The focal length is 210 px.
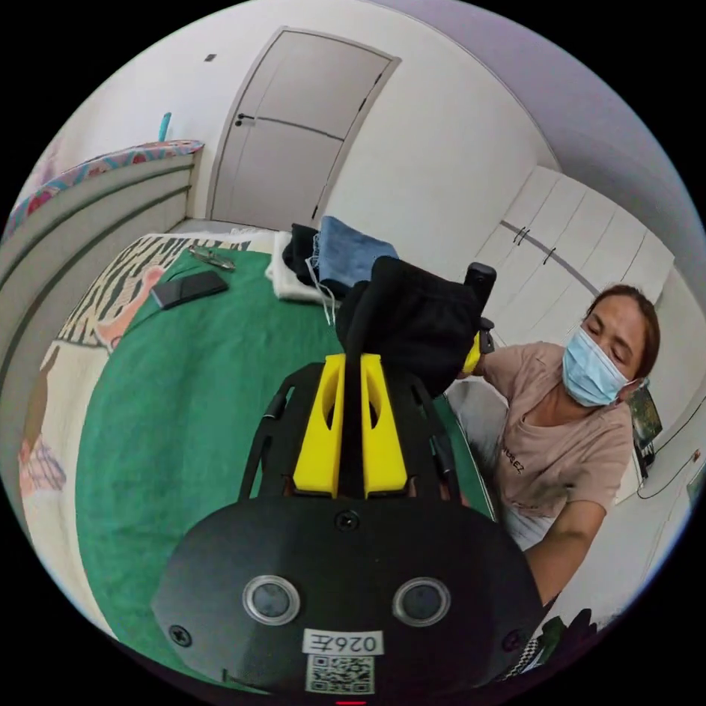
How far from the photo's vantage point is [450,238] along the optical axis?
7.448 ft

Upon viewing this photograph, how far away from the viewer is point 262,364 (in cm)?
38.0

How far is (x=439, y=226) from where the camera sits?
7.017ft

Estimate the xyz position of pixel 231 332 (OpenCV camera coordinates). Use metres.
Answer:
(-0.252, -0.044, 0.396)

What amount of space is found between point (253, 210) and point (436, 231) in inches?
80.29

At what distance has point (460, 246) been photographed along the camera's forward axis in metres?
2.37

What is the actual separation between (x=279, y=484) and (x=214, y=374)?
34.4 cm

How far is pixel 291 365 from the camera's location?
40.5 cm

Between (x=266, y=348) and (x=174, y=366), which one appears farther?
(x=266, y=348)

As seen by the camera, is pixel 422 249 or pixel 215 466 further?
pixel 422 249

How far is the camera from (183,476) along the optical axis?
0.20 metres

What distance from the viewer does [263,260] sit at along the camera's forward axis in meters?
0.60

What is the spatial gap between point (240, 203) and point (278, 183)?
1.360 ft

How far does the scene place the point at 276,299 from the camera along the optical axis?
513 mm

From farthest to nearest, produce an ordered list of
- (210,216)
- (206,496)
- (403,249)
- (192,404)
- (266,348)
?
(403,249) → (210,216) → (266,348) → (192,404) → (206,496)

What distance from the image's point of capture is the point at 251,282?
517 millimetres

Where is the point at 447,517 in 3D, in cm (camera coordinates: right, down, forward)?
(2.6, 4.6, 4.4)

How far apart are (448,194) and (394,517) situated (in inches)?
109.06

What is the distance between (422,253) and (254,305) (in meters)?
2.49

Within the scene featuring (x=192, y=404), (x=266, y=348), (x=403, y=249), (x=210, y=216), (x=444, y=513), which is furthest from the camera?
(x=403, y=249)

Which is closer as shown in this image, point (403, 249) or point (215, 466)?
point (215, 466)

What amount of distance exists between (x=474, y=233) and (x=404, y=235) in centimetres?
100.2

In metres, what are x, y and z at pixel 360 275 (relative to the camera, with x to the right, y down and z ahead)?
(0.023, -0.239, 0.621)
